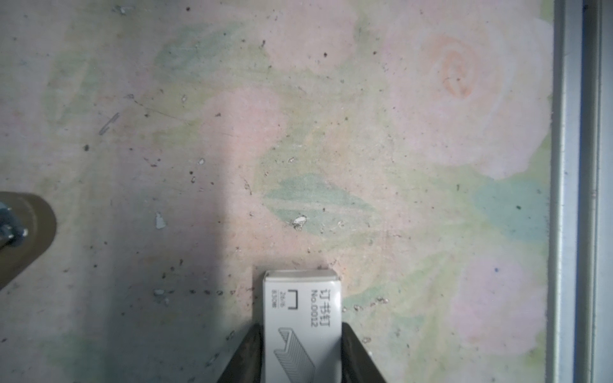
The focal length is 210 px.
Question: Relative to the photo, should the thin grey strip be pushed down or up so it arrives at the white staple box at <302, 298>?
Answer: down

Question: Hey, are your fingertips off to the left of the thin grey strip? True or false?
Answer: false

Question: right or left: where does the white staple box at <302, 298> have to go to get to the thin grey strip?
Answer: left

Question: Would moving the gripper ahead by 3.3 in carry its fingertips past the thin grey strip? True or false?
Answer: true

